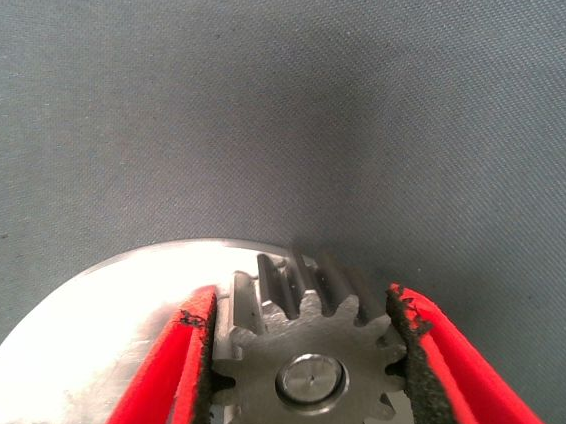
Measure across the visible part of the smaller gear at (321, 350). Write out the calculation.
True size ≈ 3.9 cm
Edge pixels: (215, 350), (405, 350)
Size in the image = 405 - 215 = 190 px
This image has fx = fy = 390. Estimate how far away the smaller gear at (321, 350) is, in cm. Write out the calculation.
Depth = focal length × true size / size in the image = 390 × 3.9 / 190 = 8.0 cm
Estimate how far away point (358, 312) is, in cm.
8.0
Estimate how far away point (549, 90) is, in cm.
10.7
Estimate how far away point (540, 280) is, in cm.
12.2
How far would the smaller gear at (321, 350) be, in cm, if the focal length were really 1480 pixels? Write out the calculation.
Depth = focal length × true size / size in the image = 1480 × 3.9 / 190 = 30.4 cm
